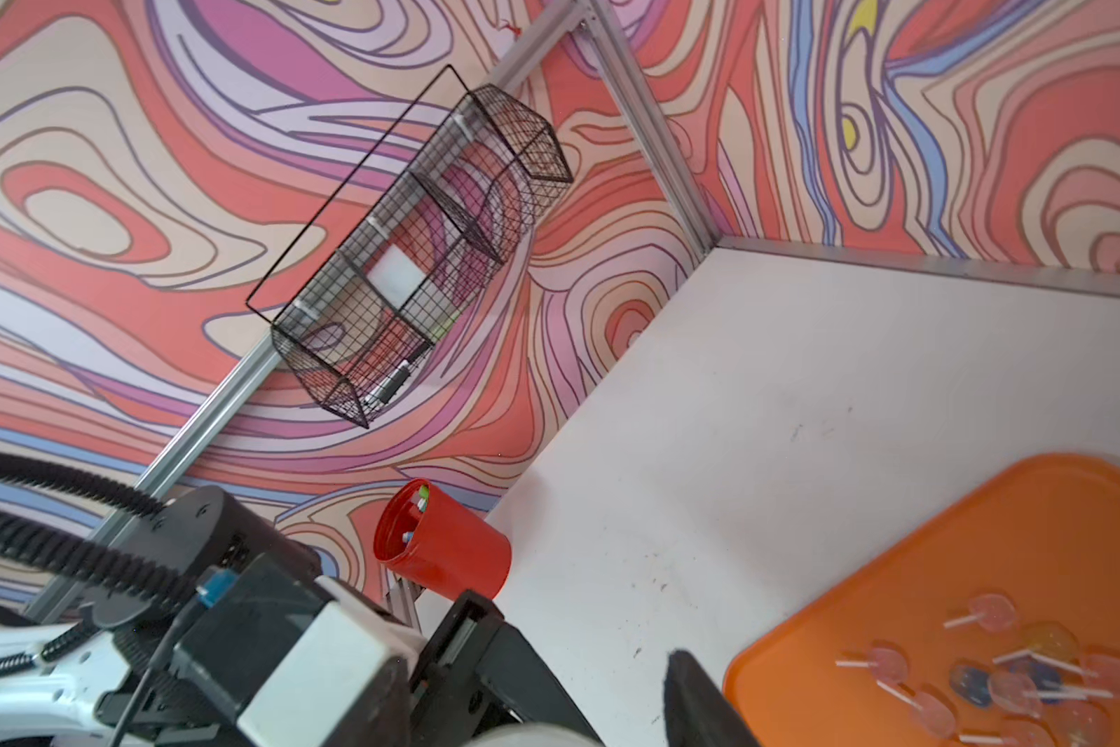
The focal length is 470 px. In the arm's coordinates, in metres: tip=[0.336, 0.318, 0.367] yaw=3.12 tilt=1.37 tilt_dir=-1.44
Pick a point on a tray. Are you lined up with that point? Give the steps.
Tray: at (1094, 531)
Where the gripper would land, going straight down: below the picture
Error right in the picture ≈ 0.204 m
Error up in the picture ≈ 0.150 m
Picture right, in the arm's axes = (cos(yaw), sin(yaw)) = (cos(3.12), sin(3.12)) = (-1.000, 0.022)
Picture up, in the arm's axes = (-sin(yaw), cos(yaw)) = (-0.022, -1.000)
Move = error right * picture right + error up * picture up = 0.204 * (-1.000, 0.022) + 0.150 * (-0.022, -1.000) = (-0.207, -0.146) m
Goal = tip + move = (0.336, 0.318) + (-0.207, -0.146) = (0.129, 0.172) m
Length of the move = sqrt((-0.207)^2 + (-0.146)^2) = 0.253 m
Lined up (within 0.02 m)? 0.253 >= 0.02, so no
